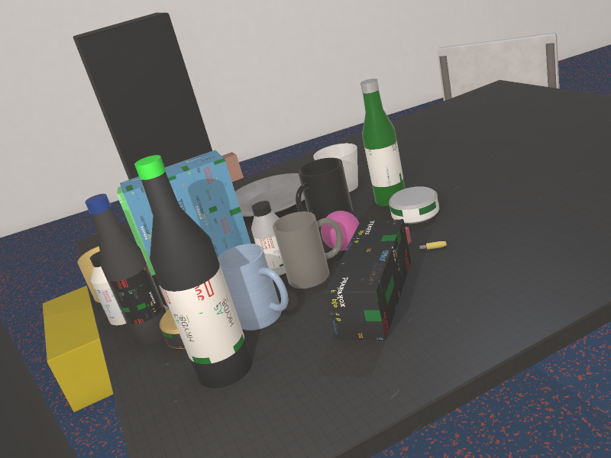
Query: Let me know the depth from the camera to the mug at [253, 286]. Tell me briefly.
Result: Approximately 0.83 m.
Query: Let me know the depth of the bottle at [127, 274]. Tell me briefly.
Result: Approximately 0.84 m.
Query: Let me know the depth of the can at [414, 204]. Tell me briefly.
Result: Approximately 1.02 m.
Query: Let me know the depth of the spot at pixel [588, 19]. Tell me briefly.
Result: Approximately 4.68 m.
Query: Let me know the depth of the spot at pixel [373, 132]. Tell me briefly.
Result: Approximately 1.06 m.
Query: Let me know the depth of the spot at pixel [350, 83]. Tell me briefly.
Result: Approximately 4.36 m.
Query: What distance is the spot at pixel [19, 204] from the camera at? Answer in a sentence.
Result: The spot at pixel [19, 204] sits about 4.06 m away.
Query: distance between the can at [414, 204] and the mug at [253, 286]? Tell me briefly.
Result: ~0.34 m
